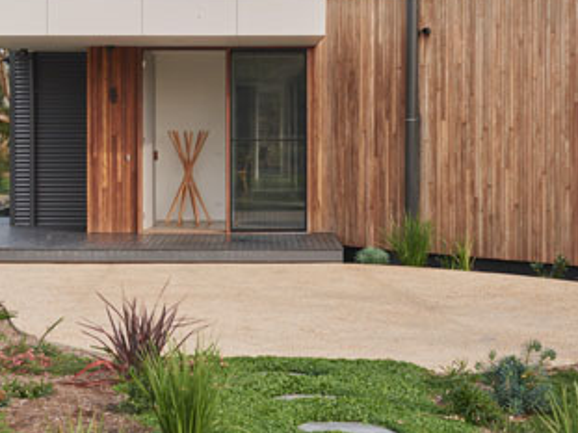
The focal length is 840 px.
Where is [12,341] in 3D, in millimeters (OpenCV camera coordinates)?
(-1695, 753, 5172)

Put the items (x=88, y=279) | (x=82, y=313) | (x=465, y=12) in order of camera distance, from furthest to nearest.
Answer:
(x=465, y=12)
(x=88, y=279)
(x=82, y=313)

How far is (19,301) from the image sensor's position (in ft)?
21.9

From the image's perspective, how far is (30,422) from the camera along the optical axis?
369 cm

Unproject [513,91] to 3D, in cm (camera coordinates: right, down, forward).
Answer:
(241, -135, 906)

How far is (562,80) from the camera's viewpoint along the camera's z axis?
8779 mm

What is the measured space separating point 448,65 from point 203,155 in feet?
11.6

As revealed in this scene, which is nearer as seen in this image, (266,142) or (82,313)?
(82,313)

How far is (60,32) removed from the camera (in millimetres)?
8699

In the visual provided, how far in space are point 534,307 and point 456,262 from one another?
8.05 feet

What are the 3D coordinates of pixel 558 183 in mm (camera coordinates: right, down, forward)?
(2800, -366, 8908)

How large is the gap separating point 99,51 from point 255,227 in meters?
2.86

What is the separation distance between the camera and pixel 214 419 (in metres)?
3.41

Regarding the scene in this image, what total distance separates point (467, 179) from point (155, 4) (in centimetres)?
391

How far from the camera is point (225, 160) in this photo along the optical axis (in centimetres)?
1056

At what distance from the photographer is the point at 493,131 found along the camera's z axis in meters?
9.20

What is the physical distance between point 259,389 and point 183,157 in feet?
23.0

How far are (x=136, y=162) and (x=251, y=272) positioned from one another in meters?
2.54

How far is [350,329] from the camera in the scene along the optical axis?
6032 mm

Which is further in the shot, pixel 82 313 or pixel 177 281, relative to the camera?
pixel 177 281

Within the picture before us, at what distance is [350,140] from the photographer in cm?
1011

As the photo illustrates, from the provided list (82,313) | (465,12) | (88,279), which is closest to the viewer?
(82,313)

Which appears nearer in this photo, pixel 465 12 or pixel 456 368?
pixel 456 368
